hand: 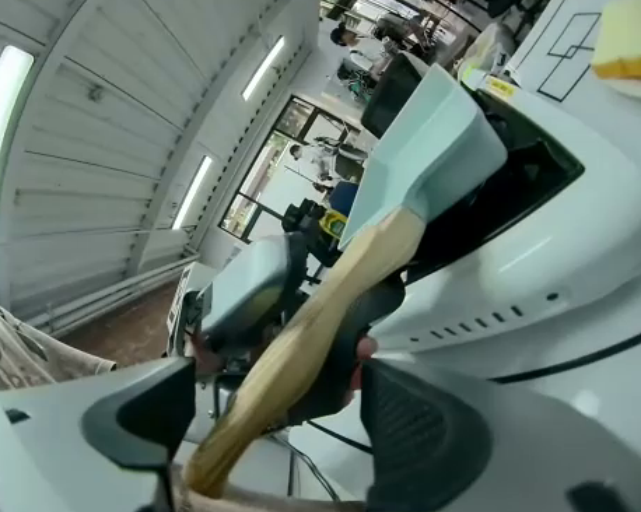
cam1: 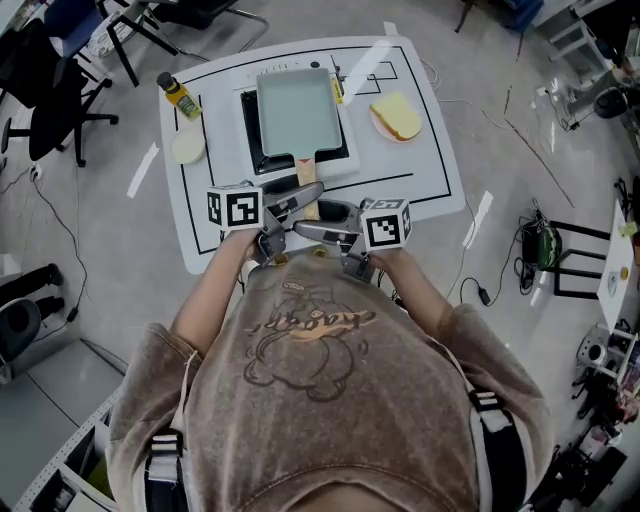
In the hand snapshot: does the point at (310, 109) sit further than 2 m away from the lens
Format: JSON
{"estimate": true}

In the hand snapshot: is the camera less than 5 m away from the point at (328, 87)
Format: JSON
{"estimate": true}

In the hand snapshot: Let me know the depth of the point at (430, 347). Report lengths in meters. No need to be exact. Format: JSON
{"estimate_m": 0.2}

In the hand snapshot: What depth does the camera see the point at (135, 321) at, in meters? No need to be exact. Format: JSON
{"estimate_m": 2.0}

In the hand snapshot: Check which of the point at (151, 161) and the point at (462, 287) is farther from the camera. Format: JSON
{"estimate": "point at (151, 161)"}

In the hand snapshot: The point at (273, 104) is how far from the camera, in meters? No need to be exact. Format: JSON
{"estimate_m": 3.5}

